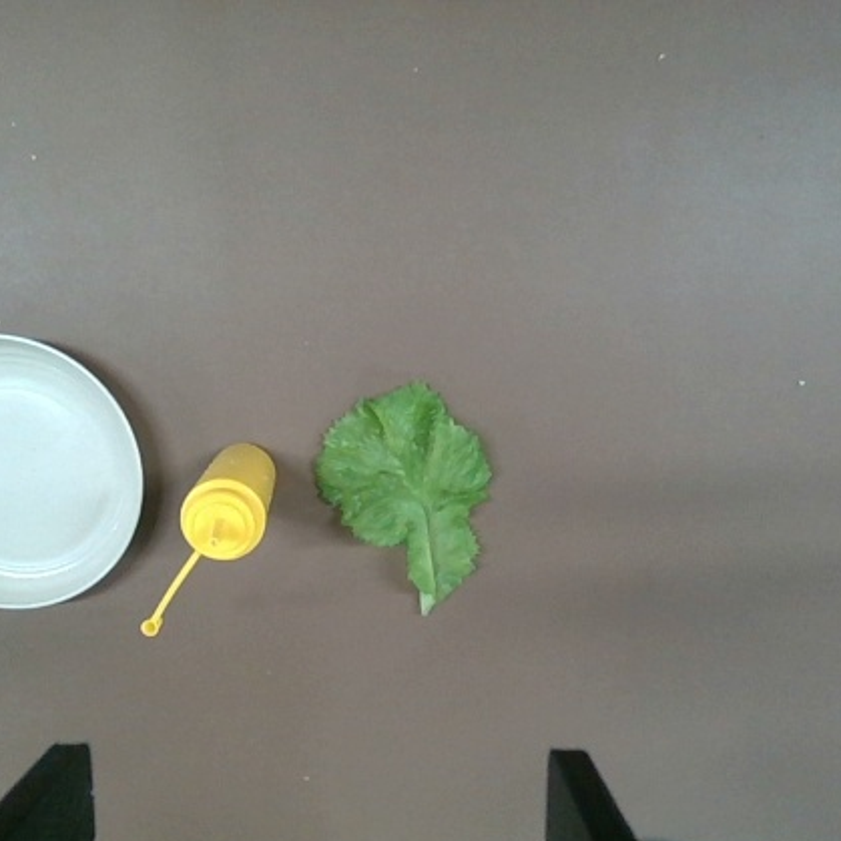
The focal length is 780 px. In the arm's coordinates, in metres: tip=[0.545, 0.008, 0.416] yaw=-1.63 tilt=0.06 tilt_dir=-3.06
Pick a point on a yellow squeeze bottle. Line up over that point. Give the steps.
Yellow squeeze bottle: at (231, 500)
Spot straight below the gripper: (352, 473)
Gap right in the picture ≈ -0.065 m
Gap up in the picture ≈ 0.004 m
Picture right, in the arm's axes = (cos(yaw), sin(yaw)) = (cos(-1.63), sin(-1.63)) = (-0.059, -0.998)
Picture up, in the arm's axes = (-sin(yaw), cos(yaw)) = (0.998, -0.059)
Move = gap right · picture right + gap up · picture up = -0.065 · (-0.059, -0.998) + 0.004 · (0.998, -0.059) = (0.008, 0.065) m
Goal = tip + move = (0.545, 0.008) + (0.008, 0.065) = (0.553, 0.073) m
Length of the move = √(0.008² + 0.065²) = 0.065 m
Lined up to begin with (within 0.02 m)? 0.065 ≥ 0.02, so no
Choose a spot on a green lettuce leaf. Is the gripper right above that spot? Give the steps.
Green lettuce leaf: at (408, 484)
Spot straight below the gripper: (352, 473)
Gap right in the picture ≈ 0.039 m
Gap up in the picture ≈ -0.009 m
Picture right, in the arm's axes = (cos(yaw), sin(yaw)) = (cos(-1.63), sin(-1.63)) = (-0.059, -0.998)
Picture up, in the arm's axes = (-sin(yaw), cos(yaw)) = (0.998, -0.059)
Move = gap right · picture right + gap up · picture up = 0.039 · (-0.059, -0.998) + (-0.009) · (0.998, -0.059) = (-0.011, -0.038) m
Goal = tip + move = (0.545, 0.008) + (-0.011, -0.038) = (0.534, -0.030) m
Length of the move = √((-0.011)² + (-0.038)²) = 0.040 m
Lined up (within 0.02 m)? 0.040 ≥ 0.02, so no
